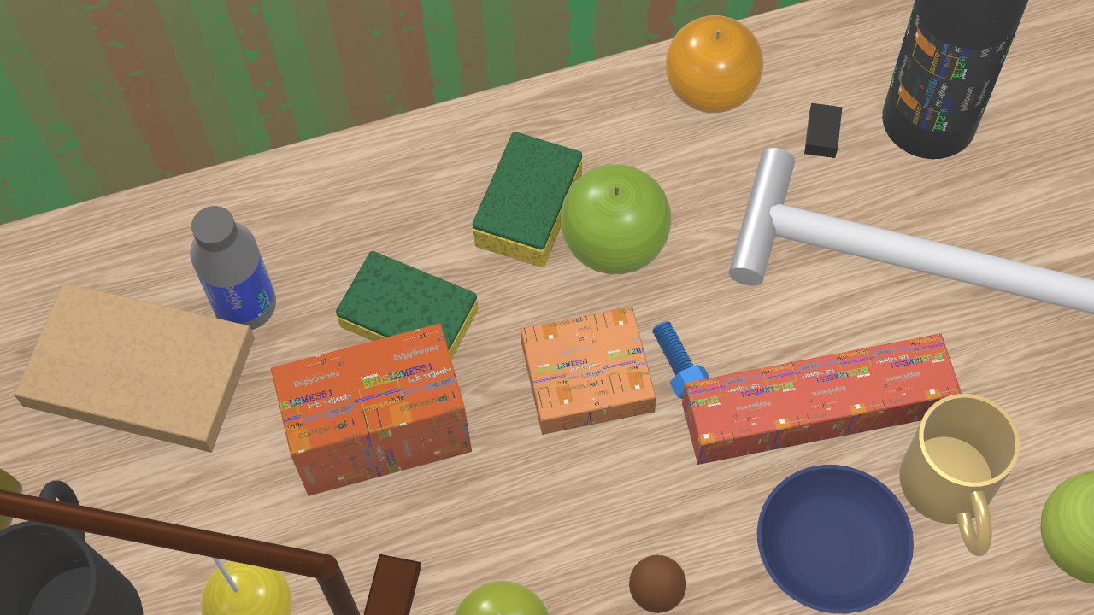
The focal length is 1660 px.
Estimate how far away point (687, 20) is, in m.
1.732
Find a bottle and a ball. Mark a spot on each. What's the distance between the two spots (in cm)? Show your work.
Bottle: at (231, 268), depth ≈ 118.1 cm
Ball: at (657, 583), depth ≈ 113.0 cm
Difference in the image plane ≈ 37.0 cm
Depth difference = 118.1 - 113.0 = 5.1 cm
Total distance = √(difference in the image plane² + depth difference²) = √(37.0² + 5.1²) = 37.3 cm
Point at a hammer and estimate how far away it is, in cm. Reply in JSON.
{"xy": [882, 245], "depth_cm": 125.9}
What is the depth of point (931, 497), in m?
1.157
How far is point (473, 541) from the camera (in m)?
1.186
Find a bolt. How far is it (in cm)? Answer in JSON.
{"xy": [677, 358], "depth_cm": 122.5}
